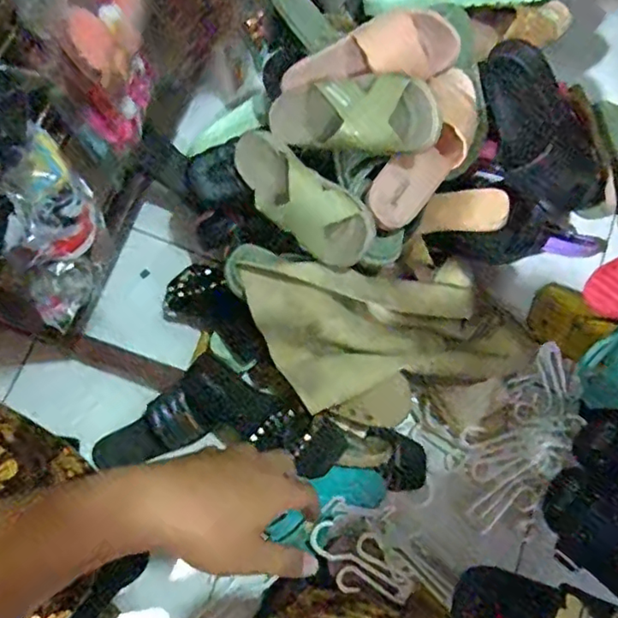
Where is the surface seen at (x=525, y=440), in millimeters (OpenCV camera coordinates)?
(323, 196, 866)

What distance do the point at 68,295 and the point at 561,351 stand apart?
698mm

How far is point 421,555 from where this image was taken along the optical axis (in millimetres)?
851

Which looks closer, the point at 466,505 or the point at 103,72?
the point at 103,72

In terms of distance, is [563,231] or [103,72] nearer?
[103,72]

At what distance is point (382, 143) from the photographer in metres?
0.643

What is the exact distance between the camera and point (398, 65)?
0.686m

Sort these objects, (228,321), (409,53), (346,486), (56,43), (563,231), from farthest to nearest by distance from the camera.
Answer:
(563,231), (228,321), (346,486), (409,53), (56,43)

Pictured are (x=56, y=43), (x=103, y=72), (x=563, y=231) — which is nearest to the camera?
(x=56, y=43)

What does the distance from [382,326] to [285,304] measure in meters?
0.136

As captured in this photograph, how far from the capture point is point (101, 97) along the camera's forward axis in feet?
1.971

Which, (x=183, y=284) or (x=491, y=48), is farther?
(x=183, y=284)

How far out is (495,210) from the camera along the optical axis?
761mm

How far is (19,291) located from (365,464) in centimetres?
47.1

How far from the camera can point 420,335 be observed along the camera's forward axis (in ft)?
2.536

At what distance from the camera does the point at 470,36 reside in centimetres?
73.8

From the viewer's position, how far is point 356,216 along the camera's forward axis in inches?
26.29

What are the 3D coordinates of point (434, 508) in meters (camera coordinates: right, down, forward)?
(0.188, 0.298, 0.867)

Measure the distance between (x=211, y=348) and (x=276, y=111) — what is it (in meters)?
0.347

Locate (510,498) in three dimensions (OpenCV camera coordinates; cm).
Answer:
(30.0, 28.2, 86.2)

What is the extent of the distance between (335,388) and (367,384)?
44 mm

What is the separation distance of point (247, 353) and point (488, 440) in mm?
382

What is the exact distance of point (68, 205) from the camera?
56.2 centimetres
